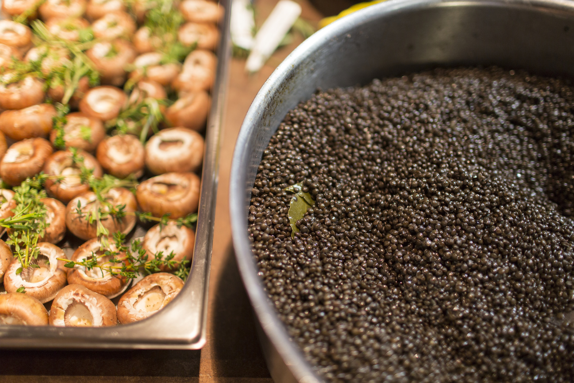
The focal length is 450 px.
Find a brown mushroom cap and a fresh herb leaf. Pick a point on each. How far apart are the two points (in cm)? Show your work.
Brown mushroom cap: at (95, 205), depth ~ 28.3 cm
Fresh herb leaf: at (298, 205), depth ~ 27.0 cm
Offset in the image plane ~ 12.8 cm
Depth offset = 28.3 - 27.0 = 1.3 cm
Distance = sqrt(offset in the image plane**2 + depth offset**2) = sqrt(12.8**2 + 1.3**2) = 12.9 cm
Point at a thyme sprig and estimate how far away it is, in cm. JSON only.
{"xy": [128, 259], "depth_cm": 27.0}
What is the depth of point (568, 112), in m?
0.307
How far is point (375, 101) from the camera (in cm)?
31.8
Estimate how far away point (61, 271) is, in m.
0.265
